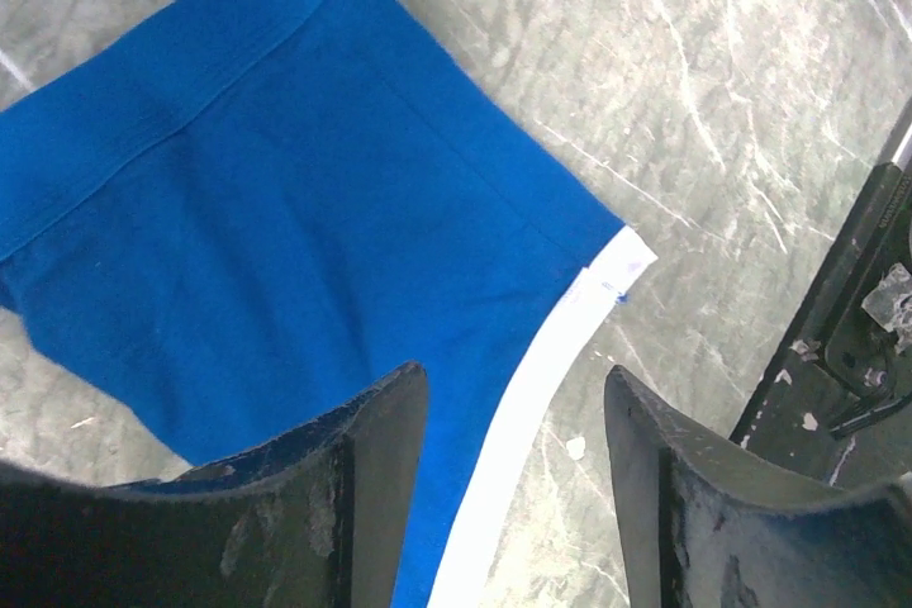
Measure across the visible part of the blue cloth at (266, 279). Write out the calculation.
Real size ~ 17.7 cm
Endpoints: (158, 436), (433, 41)
Size in pixels = sqrt((433 - 158)**2 + (436 - 41)**2) = 481 px
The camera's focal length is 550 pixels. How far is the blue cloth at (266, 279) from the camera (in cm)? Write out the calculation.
Distance from the camera = focal length * real size / size in pixels = 550 * 17.7 / 481 = 20.2 cm
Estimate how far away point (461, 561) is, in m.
0.232
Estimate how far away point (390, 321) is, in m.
0.211
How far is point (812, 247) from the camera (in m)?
0.285
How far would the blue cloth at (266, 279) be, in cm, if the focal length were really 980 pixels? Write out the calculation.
Distance from the camera = focal length * real size / size in pixels = 980 * 17.7 / 481 = 36.1 cm
